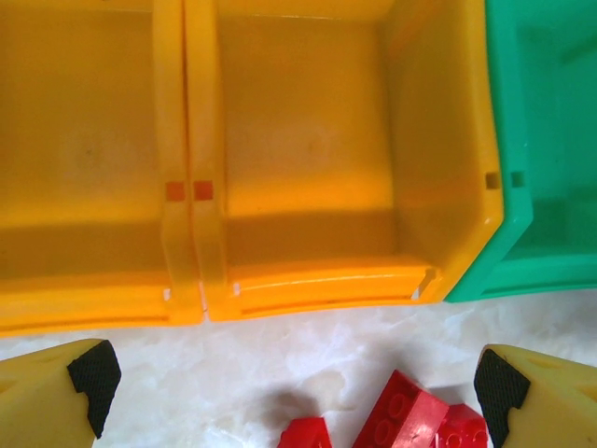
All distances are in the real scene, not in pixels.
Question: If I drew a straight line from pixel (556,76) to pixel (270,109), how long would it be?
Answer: 194 mm

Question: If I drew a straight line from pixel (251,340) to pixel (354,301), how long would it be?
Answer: 65 mm

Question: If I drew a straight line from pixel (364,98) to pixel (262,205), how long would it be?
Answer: 89 mm

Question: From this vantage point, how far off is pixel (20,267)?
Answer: 188 mm

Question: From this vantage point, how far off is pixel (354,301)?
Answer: 181 mm

